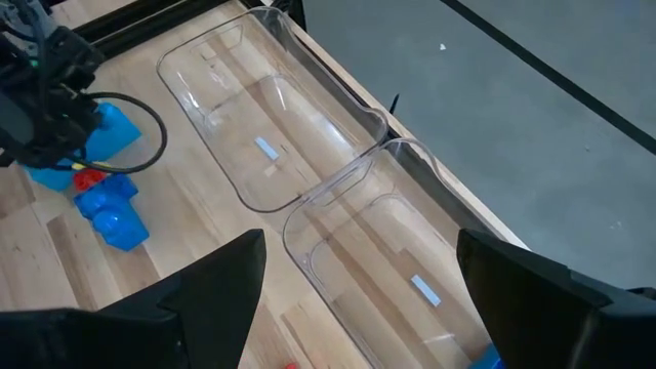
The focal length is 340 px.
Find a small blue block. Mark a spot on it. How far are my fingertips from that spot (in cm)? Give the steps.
Where the fingertips would meet: pixel (366, 242), depth ≈ 10.9 cm
Small blue block: pixel (104, 204), depth ≈ 36.7 cm
Forward = object depth - fingertip depth = 36.7 - 10.9 = 25.8 cm
Right of the fingertips ≈ -26.6 cm
Down from the fingertips ≈ 0.3 cm
Total distance = √(forward² + right² + down²) = √(25.8² + (-26.6)² + 0.3²) = 37.1 cm
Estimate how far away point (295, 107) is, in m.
0.485
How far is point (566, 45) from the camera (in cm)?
176.4
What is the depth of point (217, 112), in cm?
48.4
